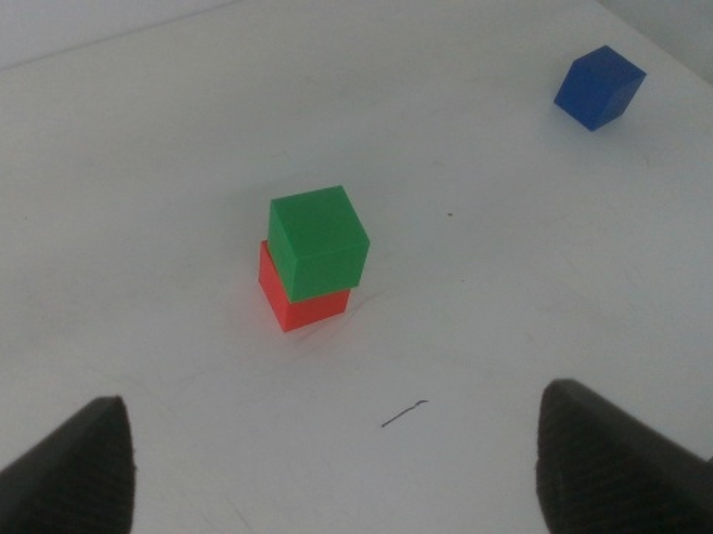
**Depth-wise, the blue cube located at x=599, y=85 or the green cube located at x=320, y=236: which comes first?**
the green cube

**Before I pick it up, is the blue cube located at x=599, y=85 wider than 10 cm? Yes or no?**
no

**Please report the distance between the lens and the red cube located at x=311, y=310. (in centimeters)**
roughly 48.7 cm

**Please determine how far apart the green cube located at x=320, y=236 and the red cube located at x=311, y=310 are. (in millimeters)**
roughly 81 mm

